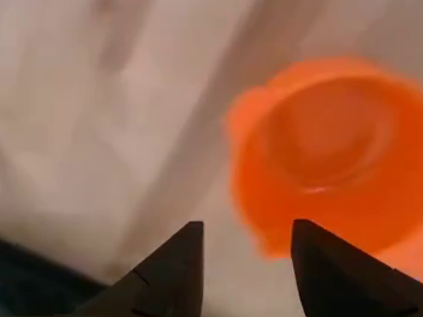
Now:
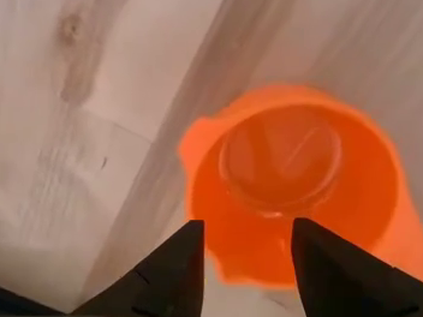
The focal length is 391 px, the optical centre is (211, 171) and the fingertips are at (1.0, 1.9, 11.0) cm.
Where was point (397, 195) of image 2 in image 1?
out of view
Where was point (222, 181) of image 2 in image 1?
[264, 152]
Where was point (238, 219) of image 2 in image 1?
[279, 193]
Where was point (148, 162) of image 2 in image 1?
[188, 128]
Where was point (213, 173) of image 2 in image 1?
[255, 143]
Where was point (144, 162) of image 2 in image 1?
[184, 128]
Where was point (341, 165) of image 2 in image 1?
[390, 141]
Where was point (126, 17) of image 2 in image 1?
out of view
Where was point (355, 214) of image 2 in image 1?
[399, 192]
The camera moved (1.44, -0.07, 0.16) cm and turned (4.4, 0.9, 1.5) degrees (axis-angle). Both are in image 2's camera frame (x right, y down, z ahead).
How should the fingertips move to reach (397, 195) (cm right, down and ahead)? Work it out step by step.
Match in image 1: out of view, so can't triangulate
Depth by eye ≈ 14.5 cm
Right of the camera = (x − centre x) × depth / focal length = (397 − 211) × 14.5 / 391 = 6.9 cm
Down from the camera = (y − centre y) × depth / focal length = (195 − 171) × 14.5 / 391 = 0.9 cm
From the fingertips = (right, down, depth) − fingertips = (6.9, 0.9, 14.5) − (1.0, 1.9, 11.0) = (5.9, -1.0, 3.5) cm
Between the fingers? no
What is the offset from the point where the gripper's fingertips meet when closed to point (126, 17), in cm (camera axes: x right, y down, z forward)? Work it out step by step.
Match in image 1: out of view, so can't triangulate
Depth by eye ≈ 16.4 cm
Right of the camera = (x − centre x) × depth / focal length = (126 − 211) × 16.4 / 391 = -3.6 cm
Down from the camera = (y − centre y) × depth / focal length = (17 − 171) × 16.4 / 391 = -6.5 cm
From the fingertips = (right, down, depth) − fingertips = (-3.6, -6.5, 16.4) − (1.0, 1.9, 11.0) = (-4.6, -8.4, 5.4) cm
Between the fingers? no
